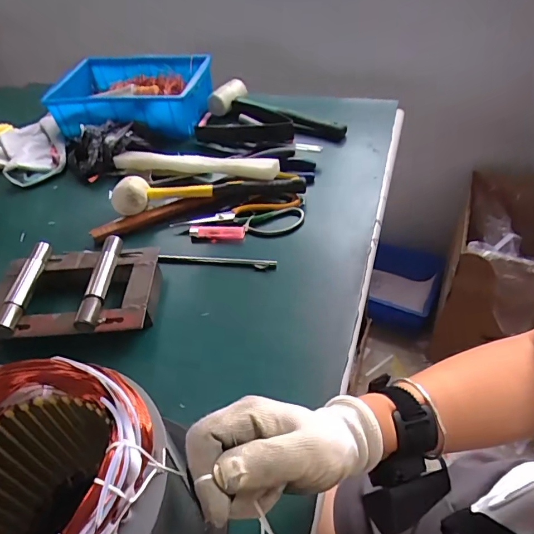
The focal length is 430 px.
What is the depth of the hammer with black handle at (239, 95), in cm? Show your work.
Edge pixels: (209, 95), (347, 126)
Real size across the line of sight ≈ 26.3 cm
Size in pixels = sqrt((347 - 209)^2 + (126 - 95)^2) = 141 px
Distance from the camera = focal length * real size / size in pixels = 430 * 26.3 / 141 = 80.2 cm
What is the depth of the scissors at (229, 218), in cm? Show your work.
Edge pixels: (169, 227), (302, 207)
Real size across the line of sight ≈ 19.1 cm
Size in pixels = sqrt((302 - 169)^2 + (227 - 207)^2) = 134 px
Distance from the camera = focal length * real size / size in pixels = 430 * 19.1 / 134 = 61.3 cm
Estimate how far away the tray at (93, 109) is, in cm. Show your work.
Edge pixels: (42, 99), (209, 96)
Real size across the line of sight ≈ 33.8 cm
Size in pixels = sqrt((209 - 42)^2 + (99 - 96)^2) = 167 px
Distance from the camera = focal length * real size / size in pixels = 430 * 33.8 / 167 = 87.0 cm
